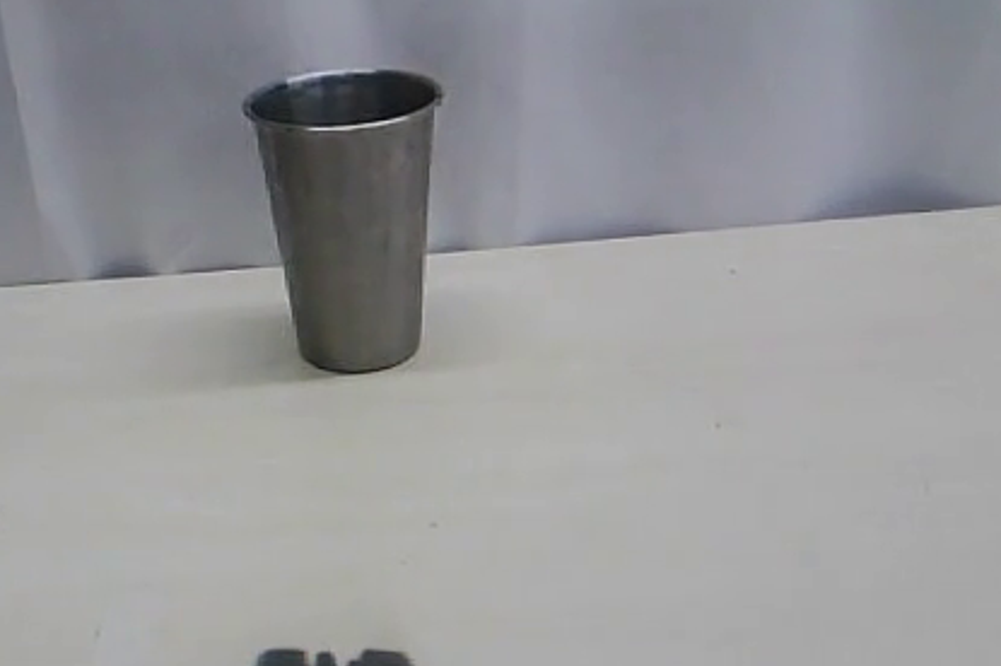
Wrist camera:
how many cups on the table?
just one

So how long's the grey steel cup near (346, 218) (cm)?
I'd put the grey steel cup near (346, 218) at 13.9 cm.

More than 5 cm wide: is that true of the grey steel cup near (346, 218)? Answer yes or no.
Yes

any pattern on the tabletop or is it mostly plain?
mostly plain, a few tiny dark specks

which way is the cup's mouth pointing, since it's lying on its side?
it's not on its side, it's upright, mouth up

